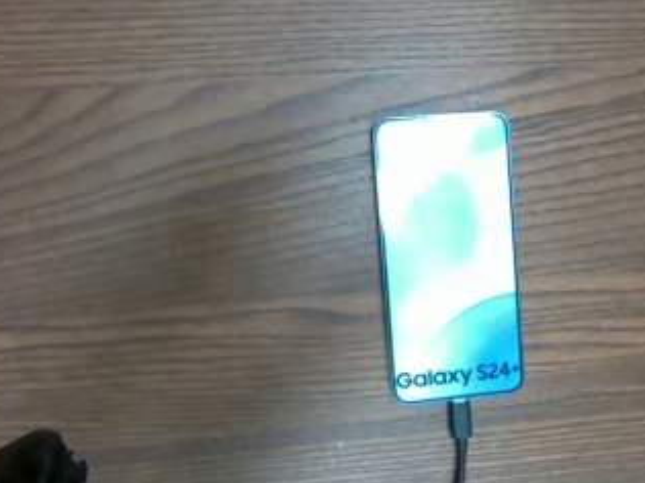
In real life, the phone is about 15.7 cm long.
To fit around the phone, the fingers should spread 7.5 cm.
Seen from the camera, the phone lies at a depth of 36.7 cm.
